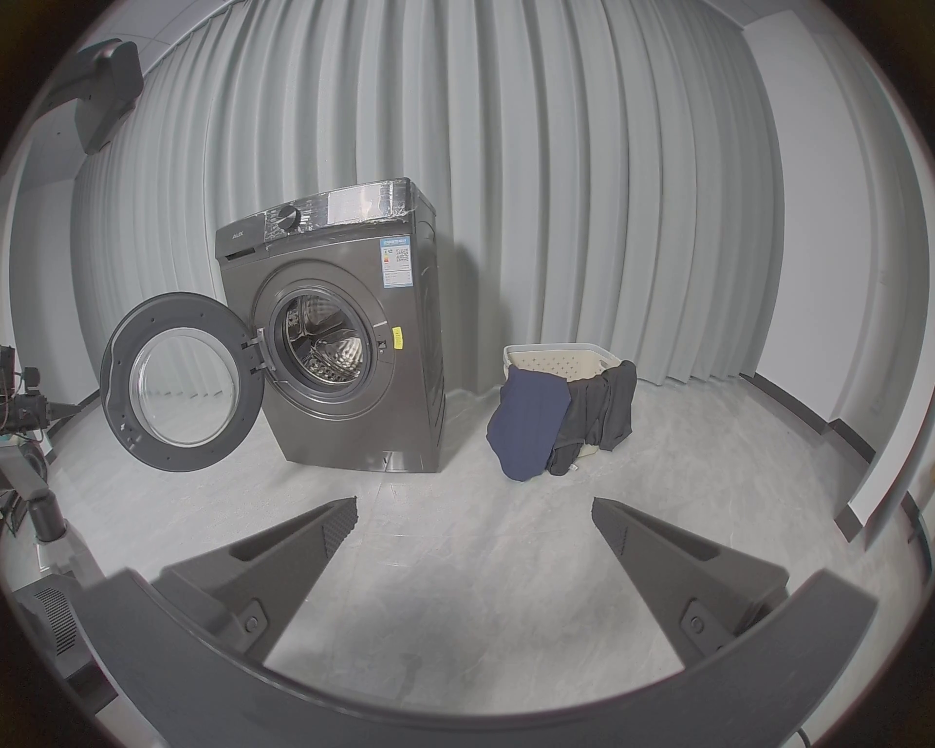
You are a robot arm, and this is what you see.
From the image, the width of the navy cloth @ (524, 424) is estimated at 0.196 metres.
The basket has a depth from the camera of 0.941 metres.
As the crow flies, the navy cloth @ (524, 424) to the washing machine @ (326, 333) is 0.797 metres.
